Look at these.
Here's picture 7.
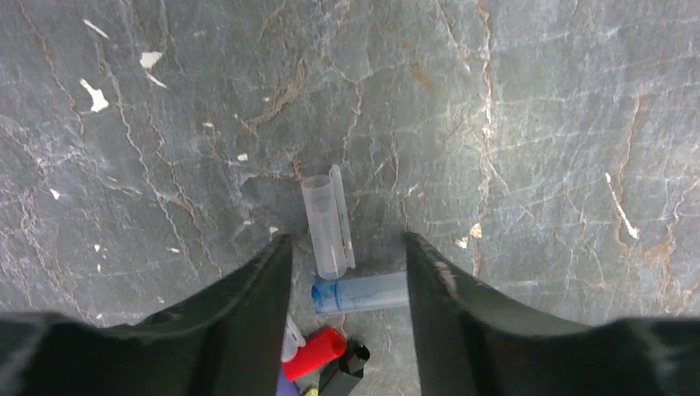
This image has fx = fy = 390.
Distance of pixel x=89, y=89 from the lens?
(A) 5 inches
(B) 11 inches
A
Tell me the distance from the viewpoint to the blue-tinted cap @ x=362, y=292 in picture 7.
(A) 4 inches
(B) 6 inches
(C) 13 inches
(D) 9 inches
B
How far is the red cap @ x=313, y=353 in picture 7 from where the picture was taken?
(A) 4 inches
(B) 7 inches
B
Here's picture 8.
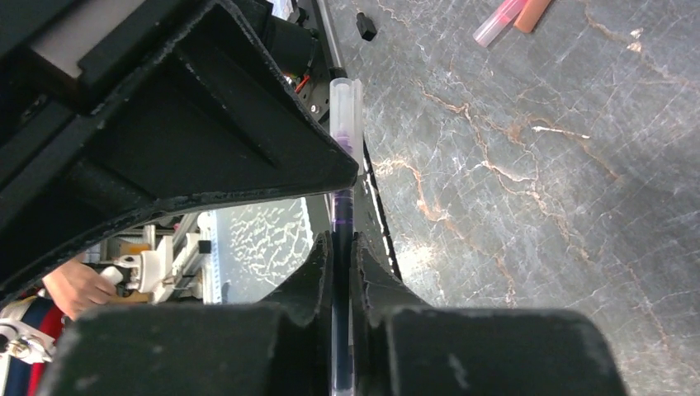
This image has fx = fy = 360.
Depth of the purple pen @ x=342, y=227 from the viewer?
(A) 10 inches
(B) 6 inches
B
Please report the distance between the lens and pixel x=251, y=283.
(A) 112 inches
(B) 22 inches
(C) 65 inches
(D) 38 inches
B
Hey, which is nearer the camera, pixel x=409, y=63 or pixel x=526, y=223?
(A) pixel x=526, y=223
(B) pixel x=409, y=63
A
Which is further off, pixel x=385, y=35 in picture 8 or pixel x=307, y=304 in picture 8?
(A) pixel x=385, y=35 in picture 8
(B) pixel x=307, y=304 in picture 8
A
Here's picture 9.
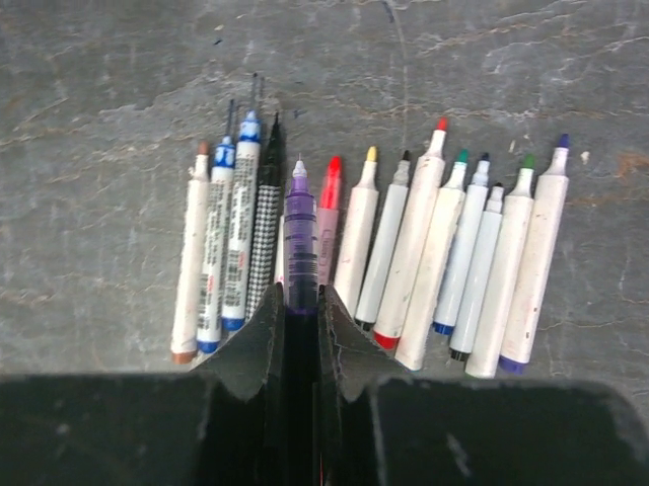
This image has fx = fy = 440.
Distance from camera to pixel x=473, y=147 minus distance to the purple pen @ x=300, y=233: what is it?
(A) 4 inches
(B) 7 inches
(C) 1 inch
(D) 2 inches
A
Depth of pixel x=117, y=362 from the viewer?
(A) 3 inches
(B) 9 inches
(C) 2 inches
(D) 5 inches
B
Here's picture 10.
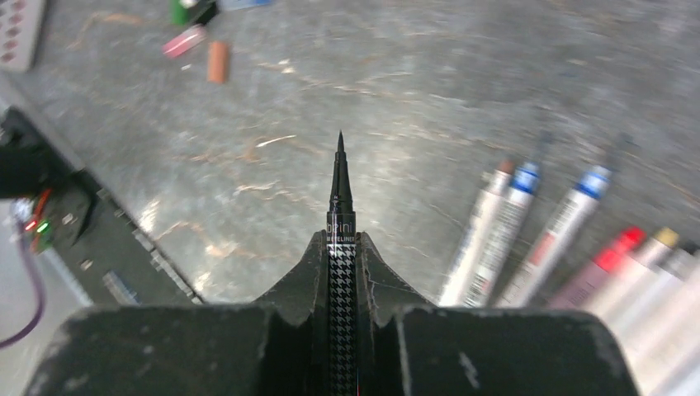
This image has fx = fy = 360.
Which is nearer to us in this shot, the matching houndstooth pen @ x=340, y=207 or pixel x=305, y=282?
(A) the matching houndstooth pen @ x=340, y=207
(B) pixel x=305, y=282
B
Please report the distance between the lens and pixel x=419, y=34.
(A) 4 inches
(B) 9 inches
B
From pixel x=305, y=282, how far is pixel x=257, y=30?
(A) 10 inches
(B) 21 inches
A
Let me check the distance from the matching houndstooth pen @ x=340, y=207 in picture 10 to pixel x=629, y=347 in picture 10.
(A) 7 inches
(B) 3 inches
A
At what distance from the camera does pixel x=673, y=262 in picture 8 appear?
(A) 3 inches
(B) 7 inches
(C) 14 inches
B
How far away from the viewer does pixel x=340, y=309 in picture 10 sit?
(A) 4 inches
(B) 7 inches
A
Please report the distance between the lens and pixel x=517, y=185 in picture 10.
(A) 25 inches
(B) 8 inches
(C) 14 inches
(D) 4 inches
B
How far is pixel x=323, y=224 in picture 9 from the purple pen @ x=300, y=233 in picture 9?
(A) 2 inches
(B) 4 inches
B
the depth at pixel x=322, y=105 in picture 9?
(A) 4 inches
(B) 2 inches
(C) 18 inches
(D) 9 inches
D
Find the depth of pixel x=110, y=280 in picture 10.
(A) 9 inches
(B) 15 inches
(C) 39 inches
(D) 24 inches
B
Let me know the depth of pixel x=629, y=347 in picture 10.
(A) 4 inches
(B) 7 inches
B
